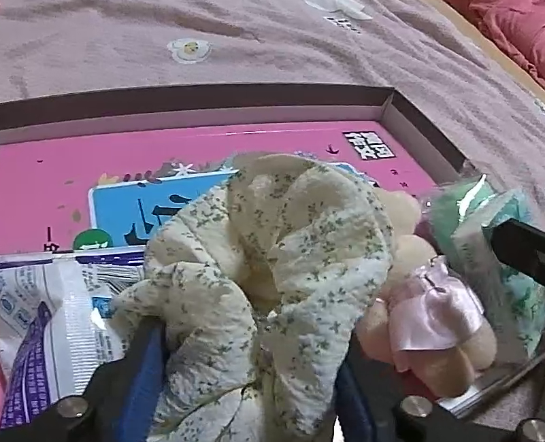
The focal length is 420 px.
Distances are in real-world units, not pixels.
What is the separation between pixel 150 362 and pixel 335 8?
0.482 meters

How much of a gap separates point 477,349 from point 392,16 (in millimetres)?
495

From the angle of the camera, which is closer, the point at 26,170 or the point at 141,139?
the point at 26,170

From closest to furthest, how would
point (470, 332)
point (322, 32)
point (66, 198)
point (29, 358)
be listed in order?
point (29, 358) < point (470, 332) < point (66, 198) < point (322, 32)

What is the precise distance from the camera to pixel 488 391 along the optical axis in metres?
0.147

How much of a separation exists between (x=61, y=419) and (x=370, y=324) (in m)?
0.134

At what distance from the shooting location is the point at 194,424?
0.093 metres

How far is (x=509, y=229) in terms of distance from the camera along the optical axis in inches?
5.67

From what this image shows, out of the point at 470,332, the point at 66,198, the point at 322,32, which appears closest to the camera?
the point at 470,332

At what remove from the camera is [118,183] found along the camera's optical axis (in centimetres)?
21.8

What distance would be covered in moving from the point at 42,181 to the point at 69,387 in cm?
13.9

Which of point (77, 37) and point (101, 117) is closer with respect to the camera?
point (101, 117)

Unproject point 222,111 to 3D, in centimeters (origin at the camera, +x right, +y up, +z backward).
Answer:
(-3.3, 7.3, -27.0)

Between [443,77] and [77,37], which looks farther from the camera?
[443,77]

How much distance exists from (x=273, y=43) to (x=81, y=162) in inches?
8.55

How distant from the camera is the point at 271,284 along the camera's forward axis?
0.113 m

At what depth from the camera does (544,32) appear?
0.634m

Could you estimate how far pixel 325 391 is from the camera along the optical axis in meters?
0.091

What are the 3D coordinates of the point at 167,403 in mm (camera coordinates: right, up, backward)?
(-26, -47, -97)

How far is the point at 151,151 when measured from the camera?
0.241 meters

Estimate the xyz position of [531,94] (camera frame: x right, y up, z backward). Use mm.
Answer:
(381, 182, -508)

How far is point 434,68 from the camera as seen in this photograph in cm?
43.4

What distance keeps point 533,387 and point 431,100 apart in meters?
0.275
